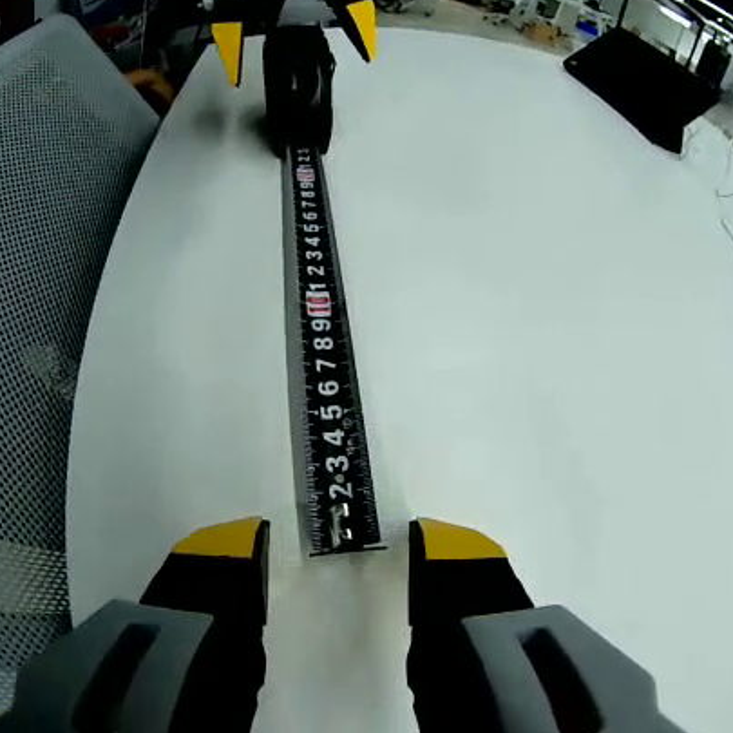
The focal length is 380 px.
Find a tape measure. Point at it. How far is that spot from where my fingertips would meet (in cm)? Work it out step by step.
Where the fingertips would meet: pixel (350, 504), depth ≈ 12.5 cm
Tape measure: pixel (341, 518), depth ≈ 12.3 cm
Ahead = object depth - fingertip depth = 12.3 - 12.5 = -0.2 cm
Right of the fingertips ≈ -0.3 cm
Down from the fingertips ≈ 0.4 cm
Total distance = sqrt(ahead^2 + right^2 + down^2) = sqrt((-0.2)^2 + (-0.3)^2 + 0.4^2) = 0.5 cm
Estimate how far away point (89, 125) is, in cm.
23.1
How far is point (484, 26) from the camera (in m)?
2.553
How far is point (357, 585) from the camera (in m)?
0.122
